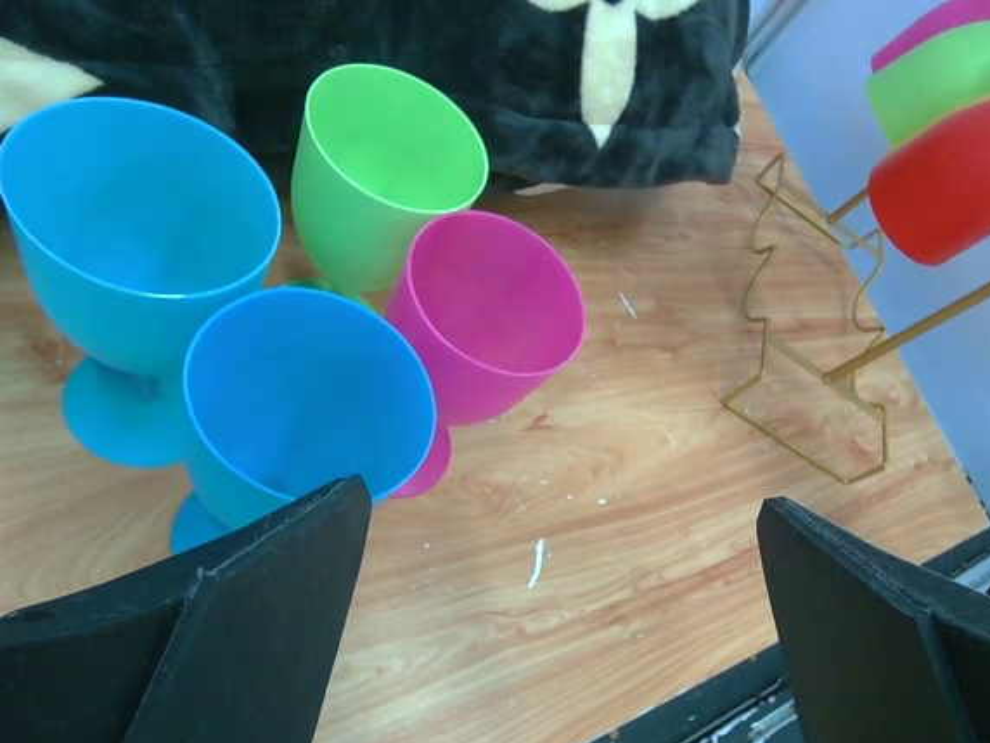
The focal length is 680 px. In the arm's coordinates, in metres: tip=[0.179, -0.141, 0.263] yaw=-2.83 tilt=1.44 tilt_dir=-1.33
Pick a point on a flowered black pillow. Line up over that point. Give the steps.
Flowered black pillow: pixel (610, 94)
Spot straight below the gripper: (323, 680)
Error right in the image ≈ 0.071 m
Error up in the image ≈ 0.323 m
Image right, in the arm's axes = (cos(yaw), sin(yaw)) = (cos(-2.83), sin(-2.83)) = (-0.952, -0.307)
Image up, in the arm's axes = (-sin(yaw), cos(yaw)) = (0.307, -0.952)
Move = error right × image right + error up × image up = 0.071 × (-0.952, -0.307) + 0.323 × (0.307, -0.952) = (0.032, -0.329) m
New position = tip + move = (0.179, -0.141) + (0.032, -0.329) = (0.211, -0.470) m
Distance to move = √(0.032² + (-0.329)²) = 0.331 m
Lined up before the move (within 0.02 m)? 0.331 ≥ 0.02, so no
